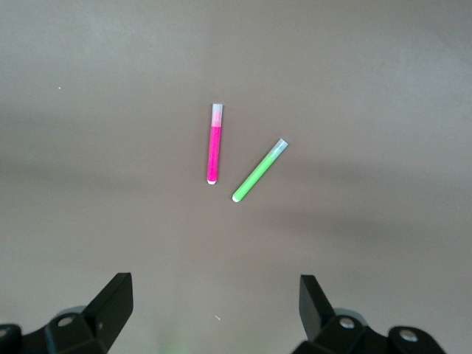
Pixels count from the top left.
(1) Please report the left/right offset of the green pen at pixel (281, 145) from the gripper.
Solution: 0.084 m right
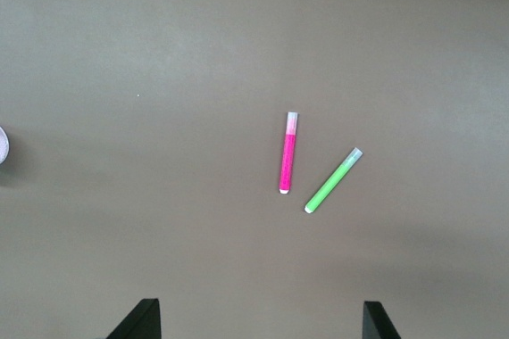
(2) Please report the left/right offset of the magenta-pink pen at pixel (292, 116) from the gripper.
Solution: 0.022 m right
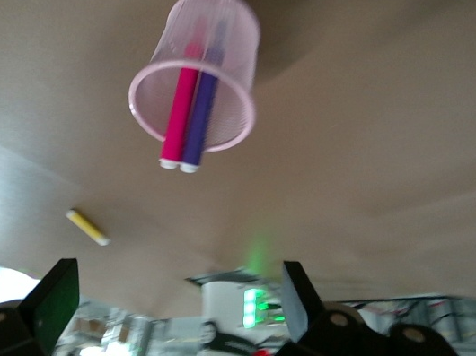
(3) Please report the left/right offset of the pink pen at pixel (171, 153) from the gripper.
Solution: 0.015 m left
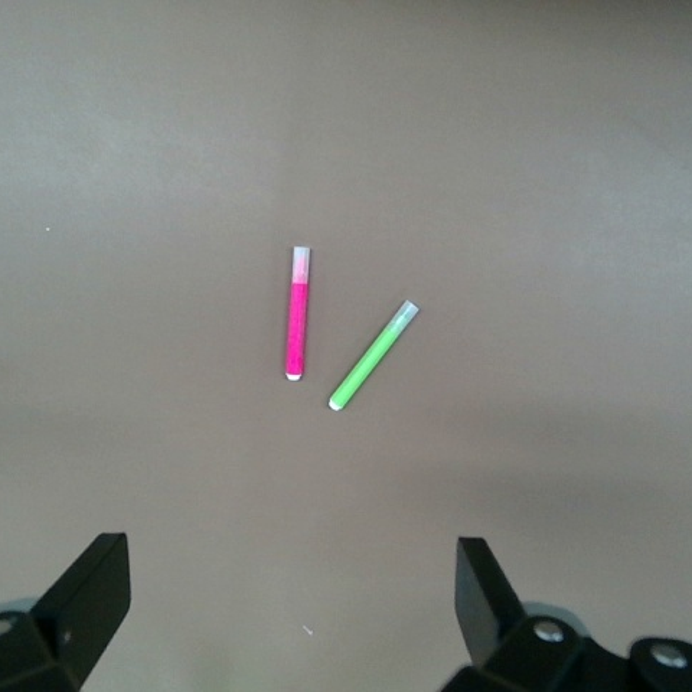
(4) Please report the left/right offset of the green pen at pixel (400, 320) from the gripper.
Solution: 0.079 m right
